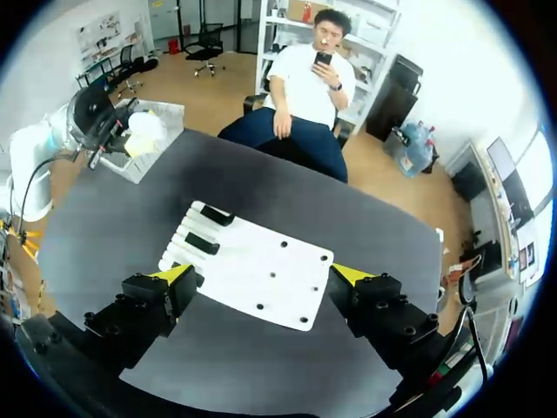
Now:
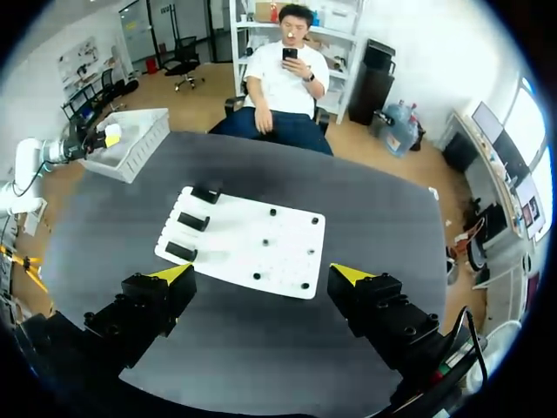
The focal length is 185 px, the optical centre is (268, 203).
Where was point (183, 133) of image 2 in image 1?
[196, 133]
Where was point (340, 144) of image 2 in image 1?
[354, 156]
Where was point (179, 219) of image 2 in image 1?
[187, 240]
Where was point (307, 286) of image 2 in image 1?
[306, 320]
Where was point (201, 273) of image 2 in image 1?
[207, 296]
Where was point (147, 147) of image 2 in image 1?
[157, 146]
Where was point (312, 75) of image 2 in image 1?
[339, 85]
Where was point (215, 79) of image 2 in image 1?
[236, 69]
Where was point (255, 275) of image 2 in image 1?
[258, 306]
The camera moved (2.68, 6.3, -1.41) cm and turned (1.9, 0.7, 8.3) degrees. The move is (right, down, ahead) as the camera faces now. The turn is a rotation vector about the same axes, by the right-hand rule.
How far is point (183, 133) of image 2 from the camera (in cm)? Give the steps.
Same point in image 1: (196, 133)
Lens distortion: too large to triangulate
Depth ≈ 48.1 cm
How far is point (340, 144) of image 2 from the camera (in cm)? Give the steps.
Same point in image 1: (354, 156)
Lens distortion: too large to triangulate
Depth ≈ 157.6 cm
